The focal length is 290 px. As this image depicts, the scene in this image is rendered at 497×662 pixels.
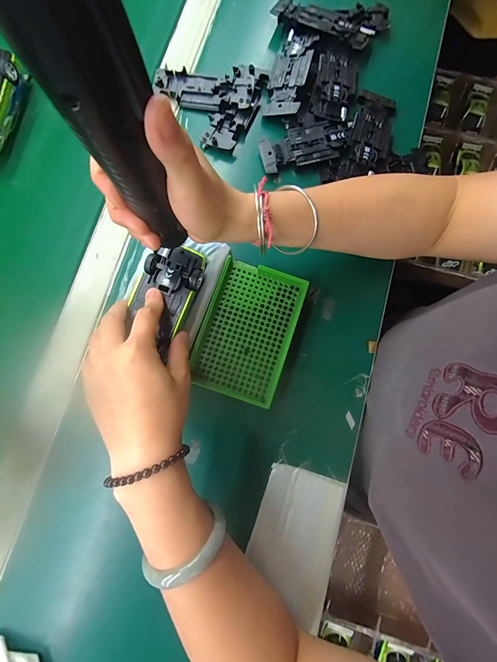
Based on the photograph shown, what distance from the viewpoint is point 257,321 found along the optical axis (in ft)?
1.020

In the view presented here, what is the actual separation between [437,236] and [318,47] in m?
0.295

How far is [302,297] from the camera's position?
312 millimetres

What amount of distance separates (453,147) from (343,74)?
14.71 inches

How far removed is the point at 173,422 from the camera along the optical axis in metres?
0.212

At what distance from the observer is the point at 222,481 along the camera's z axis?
0.288 metres

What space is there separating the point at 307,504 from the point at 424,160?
66.5cm

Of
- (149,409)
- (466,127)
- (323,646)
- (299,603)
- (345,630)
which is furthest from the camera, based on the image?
(466,127)

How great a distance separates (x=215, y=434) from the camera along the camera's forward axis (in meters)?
0.305

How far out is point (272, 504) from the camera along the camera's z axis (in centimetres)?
28.8

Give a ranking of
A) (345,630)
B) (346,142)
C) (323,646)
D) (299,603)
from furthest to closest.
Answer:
(345,630)
(346,142)
(299,603)
(323,646)

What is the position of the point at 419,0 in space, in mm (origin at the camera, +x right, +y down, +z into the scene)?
(236, -456, 404)

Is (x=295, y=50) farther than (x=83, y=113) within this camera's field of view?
Yes

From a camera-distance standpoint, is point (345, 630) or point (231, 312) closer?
point (231, 312)

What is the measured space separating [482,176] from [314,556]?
0.378 m

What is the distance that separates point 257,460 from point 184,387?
126 millimetres

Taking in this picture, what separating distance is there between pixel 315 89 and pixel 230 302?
0.286m

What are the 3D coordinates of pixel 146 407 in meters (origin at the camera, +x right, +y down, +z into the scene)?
(-0.072, 0.054, 0.206)

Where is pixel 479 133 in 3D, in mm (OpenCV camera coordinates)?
(468, -401, 595)

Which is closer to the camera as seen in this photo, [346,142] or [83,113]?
[83,113]

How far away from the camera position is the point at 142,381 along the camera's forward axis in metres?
0.209

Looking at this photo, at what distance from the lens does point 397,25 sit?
15.37 inches

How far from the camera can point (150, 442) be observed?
0.201 metres
